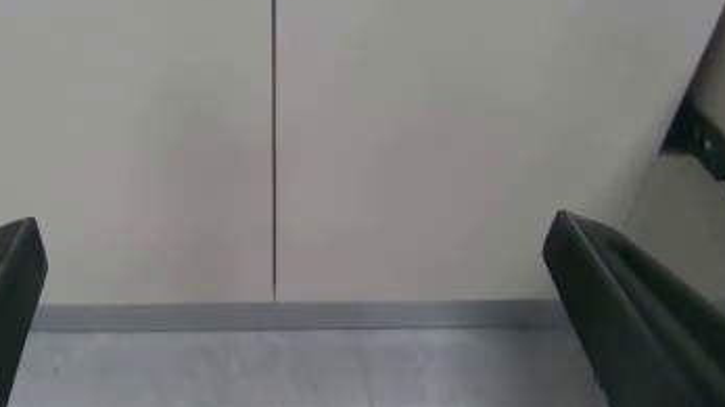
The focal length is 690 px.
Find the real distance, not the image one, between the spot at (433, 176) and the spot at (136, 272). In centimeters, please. 36.5 cm
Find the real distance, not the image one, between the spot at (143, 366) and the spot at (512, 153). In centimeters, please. 54.0 cm
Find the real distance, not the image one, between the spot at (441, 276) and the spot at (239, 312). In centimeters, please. 27.6 cm
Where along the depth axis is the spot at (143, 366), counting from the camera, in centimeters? 86.9 cm
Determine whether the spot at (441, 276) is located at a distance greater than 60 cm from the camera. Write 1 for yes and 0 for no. 1
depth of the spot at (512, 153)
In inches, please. 29.5 in
